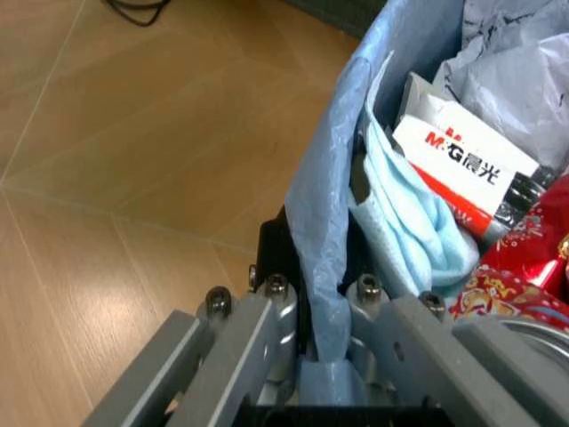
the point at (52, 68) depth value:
63.5 centimetres
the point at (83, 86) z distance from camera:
64.2 centimetres
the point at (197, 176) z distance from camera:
65.6 centimetres
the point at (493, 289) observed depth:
9.3 centimetres
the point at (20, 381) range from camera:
47.9 centimetres
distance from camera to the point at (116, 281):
55.5 centimetres
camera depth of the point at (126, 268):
56.6 centimetres
